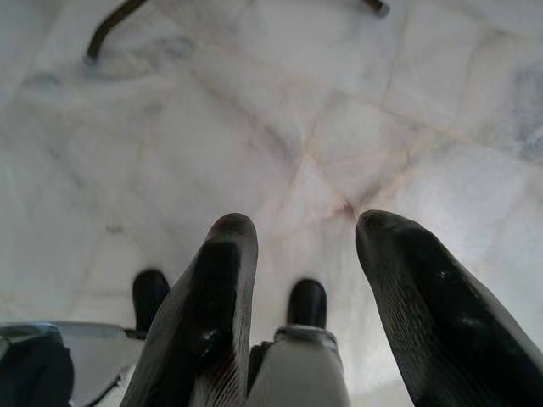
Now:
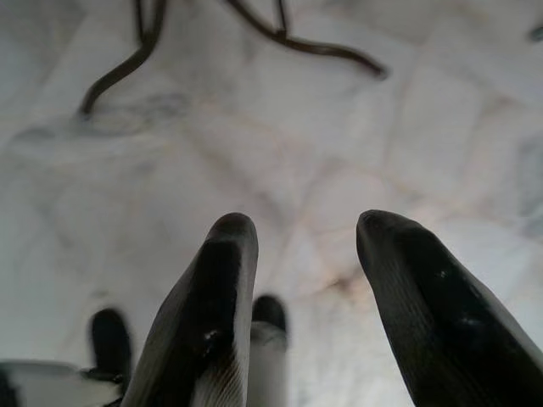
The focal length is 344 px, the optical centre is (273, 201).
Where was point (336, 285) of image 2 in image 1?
[344, 211]
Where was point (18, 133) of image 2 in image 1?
[24, 80]
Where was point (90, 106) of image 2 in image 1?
[96, 50]
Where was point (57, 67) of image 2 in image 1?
[59, 13]
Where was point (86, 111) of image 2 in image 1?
[93, 55]
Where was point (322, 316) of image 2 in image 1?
[330, 240]
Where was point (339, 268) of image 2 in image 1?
[347, 194]
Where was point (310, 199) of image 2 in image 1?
[315, 132]
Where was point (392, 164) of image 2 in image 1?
[394, 97]
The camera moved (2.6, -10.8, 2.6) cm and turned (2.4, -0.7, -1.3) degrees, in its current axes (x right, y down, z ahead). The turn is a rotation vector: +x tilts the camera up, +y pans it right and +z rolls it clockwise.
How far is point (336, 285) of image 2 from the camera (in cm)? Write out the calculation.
In image 1: (344, 211)
Lens distortion: small
Corrected for the turn = (344, 211) rotated by (-2.4, 0.7, 1.3) degrees = (348, 227)
Disparity in y = 227 - 285 = -58 px
Pixels from centre = 227 - 201 = 26 px
Depth = (focal length * move down - pixels from centre * move ahead) / disparity = (344 * (-10.8) - 26 * 2.6) / (-58) = (-3715.2 - 67.6) / (-58) = -3782.8 / (-58) = 65.2 cm
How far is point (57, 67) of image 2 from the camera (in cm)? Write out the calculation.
In image 1: (59, 13)
Lens distortion: small
Corrected for the turn = (59, 13) rotated by (-2.4, 0.7, 1.3) degrees = (73, 28)
Disparity in y = 28 - 67 = -39 px
Pixels from centre = 28 - 201 = -173 px
Depth = (focal length * move down - pixels from centre * move ahead) / disparity = (344 * (-10.8) - (-173) * 2.6) / (-39) = (-3715.2 - (-449.8)) / (-39) = -3265.4 / (-39) = 83.7 cm
